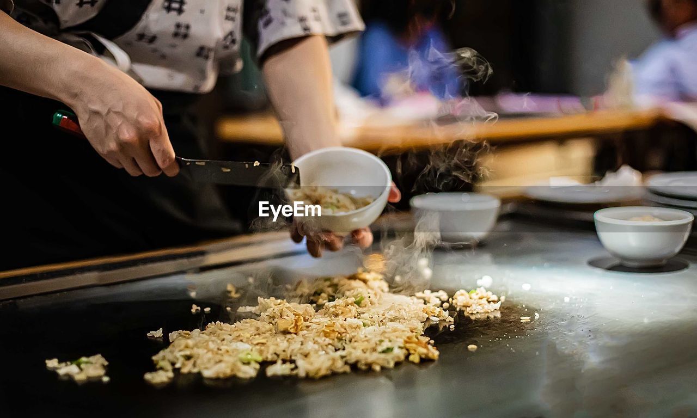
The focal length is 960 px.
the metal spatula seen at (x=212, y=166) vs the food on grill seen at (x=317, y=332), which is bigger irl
food on grill
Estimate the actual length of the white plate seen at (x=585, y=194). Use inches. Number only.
6.5
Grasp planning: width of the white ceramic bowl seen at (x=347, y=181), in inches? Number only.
4.4
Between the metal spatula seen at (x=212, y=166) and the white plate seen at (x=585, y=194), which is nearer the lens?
metal spatula
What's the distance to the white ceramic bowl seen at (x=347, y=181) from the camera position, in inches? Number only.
45.9
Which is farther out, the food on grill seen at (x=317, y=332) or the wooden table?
wooden table
